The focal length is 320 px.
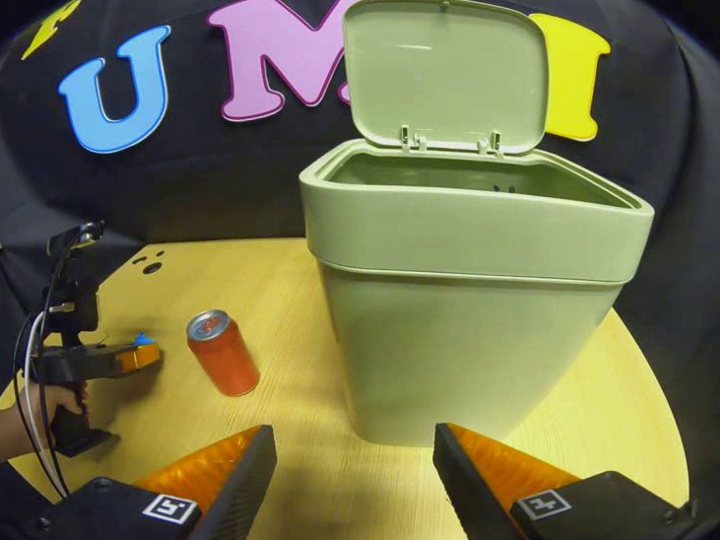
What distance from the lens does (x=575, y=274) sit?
0.12 meters

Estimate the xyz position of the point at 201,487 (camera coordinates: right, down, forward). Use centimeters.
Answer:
(-5.4, 8.2, 7.2)

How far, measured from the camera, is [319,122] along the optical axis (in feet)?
1.55

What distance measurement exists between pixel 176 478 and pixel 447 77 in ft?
1.16

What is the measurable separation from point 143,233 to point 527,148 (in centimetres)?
87.1

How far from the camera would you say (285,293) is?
54.9 cm

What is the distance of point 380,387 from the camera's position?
20.6 cm

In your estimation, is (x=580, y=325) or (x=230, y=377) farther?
(x=230, y=377)

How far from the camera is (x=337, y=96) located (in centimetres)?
43.3

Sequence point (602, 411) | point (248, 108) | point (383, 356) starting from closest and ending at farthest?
point (383, 356) < point (602, 411) < point (248, 108)

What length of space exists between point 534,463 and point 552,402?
258mm

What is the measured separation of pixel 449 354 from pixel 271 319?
37.1cm

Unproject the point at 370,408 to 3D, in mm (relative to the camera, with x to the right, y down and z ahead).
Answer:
(9, 124, 229)

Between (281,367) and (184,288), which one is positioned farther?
(184,288)

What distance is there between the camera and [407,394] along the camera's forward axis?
0.20 m

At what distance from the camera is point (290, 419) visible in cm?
31.7

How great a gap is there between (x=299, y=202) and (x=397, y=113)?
0.39 m

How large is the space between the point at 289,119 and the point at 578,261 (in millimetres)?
501

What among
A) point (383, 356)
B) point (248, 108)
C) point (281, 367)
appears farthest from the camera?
point (248, 108)

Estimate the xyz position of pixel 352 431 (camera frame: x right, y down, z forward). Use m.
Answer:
(-0.008, 0.194, 0.298)

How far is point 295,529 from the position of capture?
0.19 m

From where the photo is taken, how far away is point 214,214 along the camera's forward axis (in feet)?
2.13

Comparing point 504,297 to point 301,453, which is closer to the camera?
point 504,297
